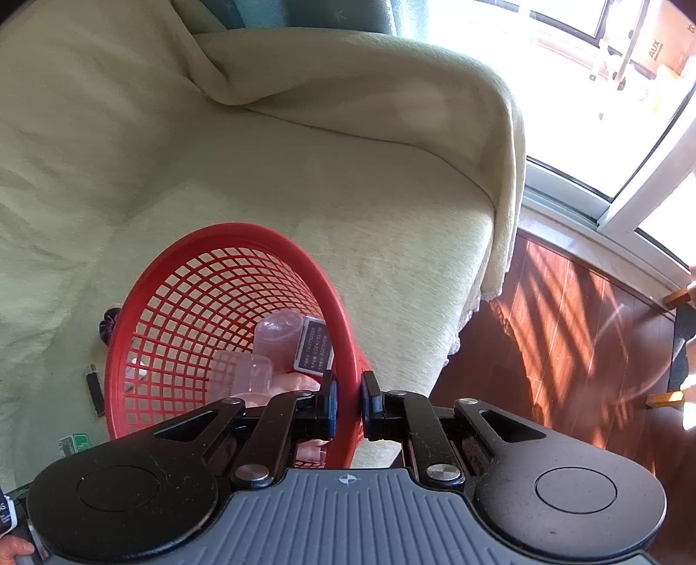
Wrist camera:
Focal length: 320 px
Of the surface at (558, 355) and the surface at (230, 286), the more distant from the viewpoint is the surface at (558, 355).
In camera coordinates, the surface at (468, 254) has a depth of 37.3 cm.
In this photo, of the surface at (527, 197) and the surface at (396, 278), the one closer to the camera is the surface at (396, 278).
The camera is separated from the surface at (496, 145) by 33.4 cm.
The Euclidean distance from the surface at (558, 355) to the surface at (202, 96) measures 93.2 cm.
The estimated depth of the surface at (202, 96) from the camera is 46.9 cm.
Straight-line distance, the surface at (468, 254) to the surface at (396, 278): 10.3 cm.
